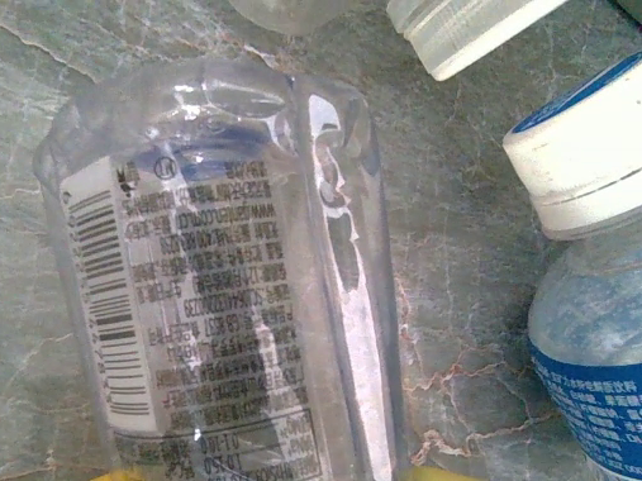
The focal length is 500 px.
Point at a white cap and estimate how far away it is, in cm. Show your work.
Pixel: (594, 155)
Opposite edges: (581, 84), (641, 206)
Span in pixels = sqrt((641 - 581)^2 + (206 - 84)^2) = 136 px
True span ≈ 2.4 cm
Distance from the camera = focal length * true span / span in pixels = 500 * 2.4 / 136 = 8.8 cm
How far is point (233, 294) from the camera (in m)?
0.07
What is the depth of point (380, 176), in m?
0.12
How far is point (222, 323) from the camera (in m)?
0.07
